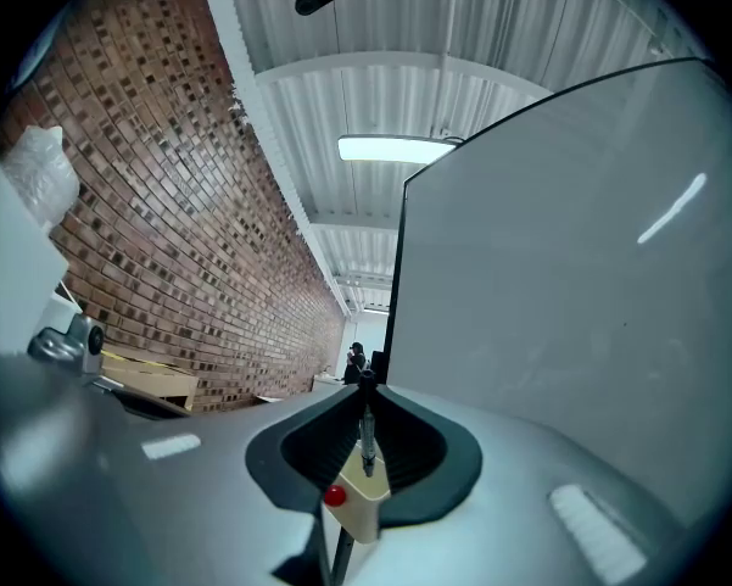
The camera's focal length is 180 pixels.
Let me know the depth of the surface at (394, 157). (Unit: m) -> About 1.2 meters.
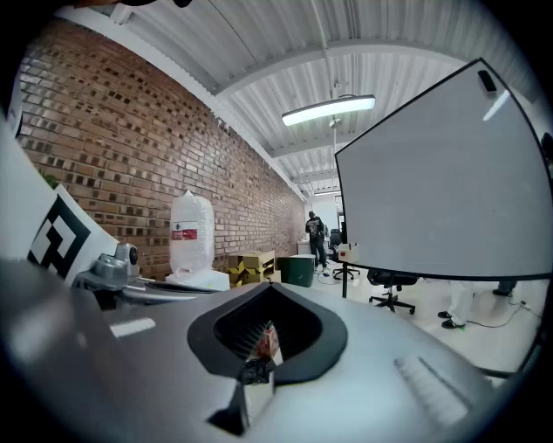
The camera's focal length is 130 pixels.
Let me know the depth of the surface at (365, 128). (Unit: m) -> About 2.0 meters.
